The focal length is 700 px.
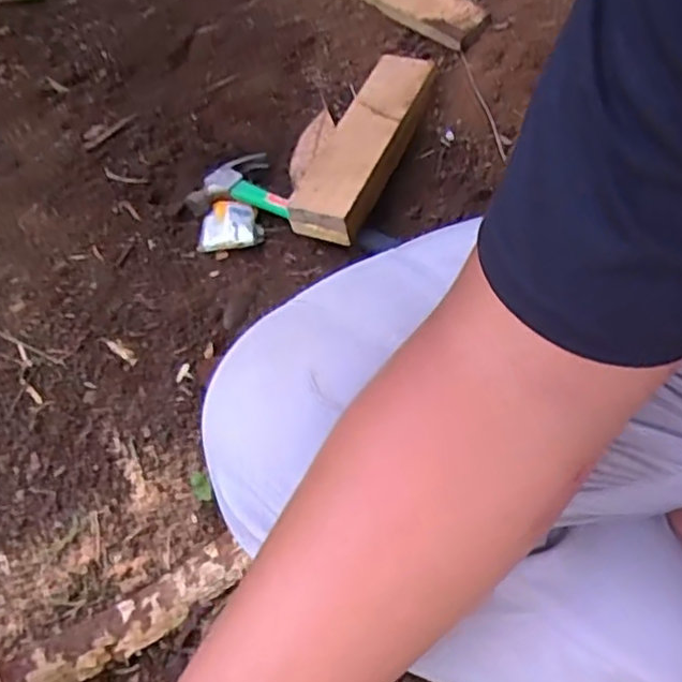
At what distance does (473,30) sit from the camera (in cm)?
79.6

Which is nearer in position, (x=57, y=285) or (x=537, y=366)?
(x=537, y=366)

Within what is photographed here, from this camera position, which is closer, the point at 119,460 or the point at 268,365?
the point at 268,365

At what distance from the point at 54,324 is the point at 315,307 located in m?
0.358

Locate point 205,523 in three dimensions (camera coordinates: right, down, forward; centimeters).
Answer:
(-10.4, 14.3, 56.8)

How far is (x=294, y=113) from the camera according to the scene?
0.796 metres

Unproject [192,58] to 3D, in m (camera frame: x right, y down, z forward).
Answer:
(-0.174, -0.337, 0.860)

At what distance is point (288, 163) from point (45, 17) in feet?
1.406

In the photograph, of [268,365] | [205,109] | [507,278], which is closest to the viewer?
[507,278]

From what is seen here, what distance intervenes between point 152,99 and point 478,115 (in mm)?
369

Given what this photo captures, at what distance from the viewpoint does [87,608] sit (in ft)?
1.751

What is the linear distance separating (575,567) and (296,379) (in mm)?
171

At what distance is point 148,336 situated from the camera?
66.7cm

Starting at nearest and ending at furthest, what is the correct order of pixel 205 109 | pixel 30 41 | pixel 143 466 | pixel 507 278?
pixel 507 278 < pixel 143 466 < pixel 205 109 < pixel 30 41

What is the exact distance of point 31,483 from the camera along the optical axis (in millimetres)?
596

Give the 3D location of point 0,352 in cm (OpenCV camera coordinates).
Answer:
(-29.6, 1.0, 65.7)

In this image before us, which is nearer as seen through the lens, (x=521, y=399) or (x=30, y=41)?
(x=521, y=399)

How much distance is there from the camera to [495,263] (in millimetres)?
281

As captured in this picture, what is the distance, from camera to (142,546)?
1.852 feet

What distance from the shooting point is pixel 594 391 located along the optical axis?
28.8 cm

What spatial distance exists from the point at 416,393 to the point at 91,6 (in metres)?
0.853

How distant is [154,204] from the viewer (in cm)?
75.6

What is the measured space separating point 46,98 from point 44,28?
0.145 meters
